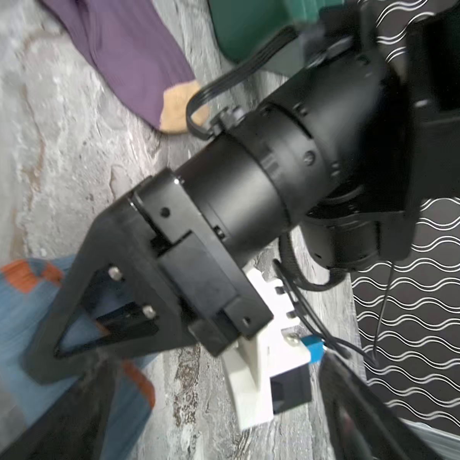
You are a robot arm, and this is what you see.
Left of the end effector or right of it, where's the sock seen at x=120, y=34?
Going by the photo, left.

